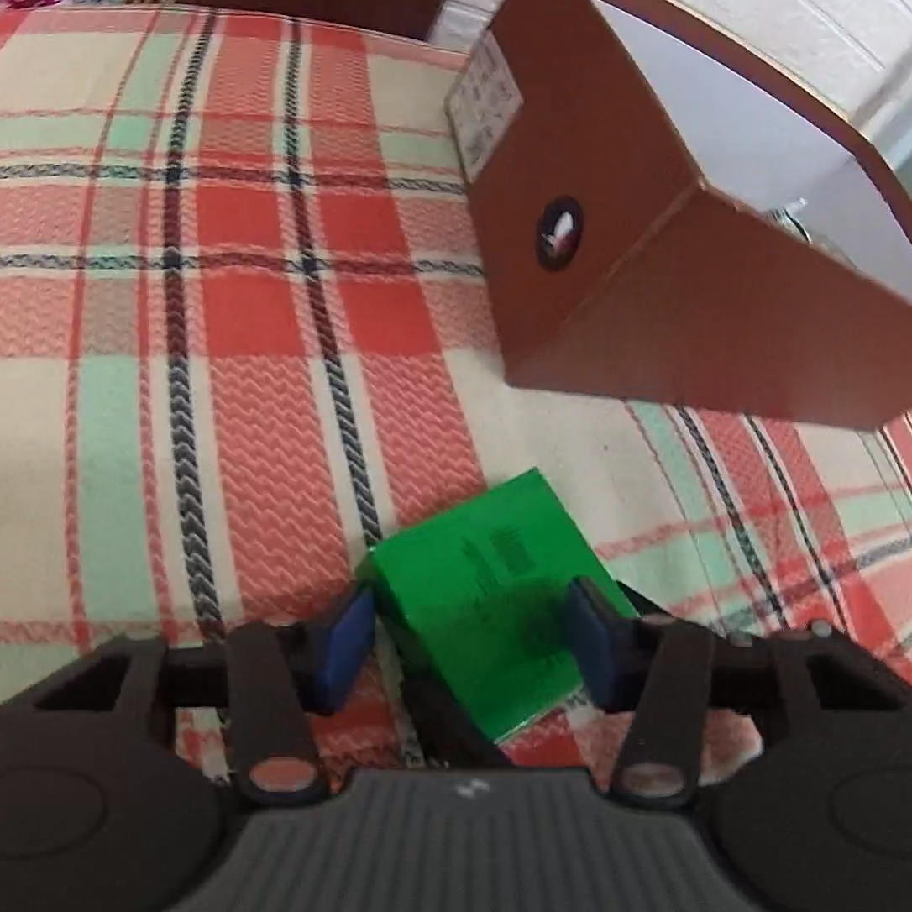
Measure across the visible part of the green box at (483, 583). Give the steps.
Physical size ~ 5.9 cm
Edges: (437, 516), (562, 699)
Size in pixels = sqrt((562 - 437)**2 + (699 - 516)**2) = 222 px
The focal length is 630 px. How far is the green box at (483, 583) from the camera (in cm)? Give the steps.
Depth = focal length * physical size / size in pixels = 630 * 5.9 / 222 = 16.7 cm
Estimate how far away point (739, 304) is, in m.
0.191
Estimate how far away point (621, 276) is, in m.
0.174
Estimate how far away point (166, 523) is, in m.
0.151
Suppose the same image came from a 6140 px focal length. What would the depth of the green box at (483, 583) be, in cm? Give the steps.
Depth = focal length * physical size / size in pixels = 6140 * 5.9 / 222 = 163.2 cm
